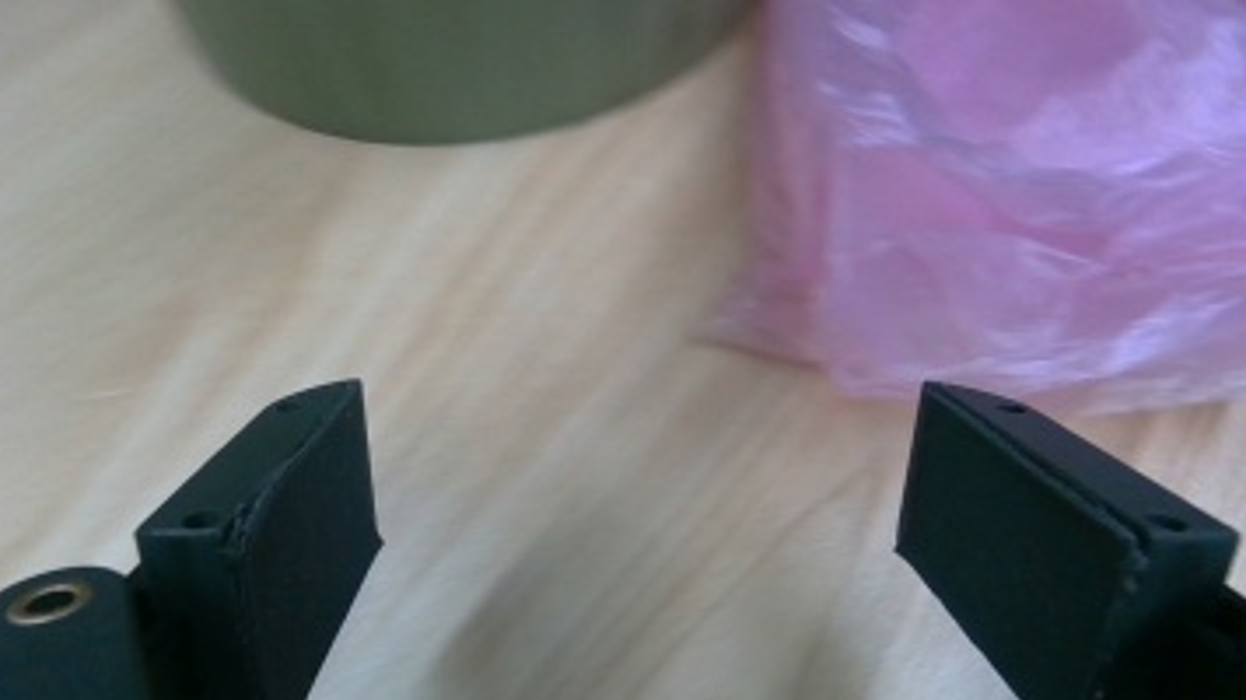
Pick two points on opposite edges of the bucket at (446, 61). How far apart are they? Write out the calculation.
True size ≈ 11.6 cm
Opposite edges: (215, 73), (684, 73)
Size in the image = 684 - 215 = 469 px
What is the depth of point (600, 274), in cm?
15.6
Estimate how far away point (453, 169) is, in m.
0.173
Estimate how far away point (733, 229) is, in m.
0.160
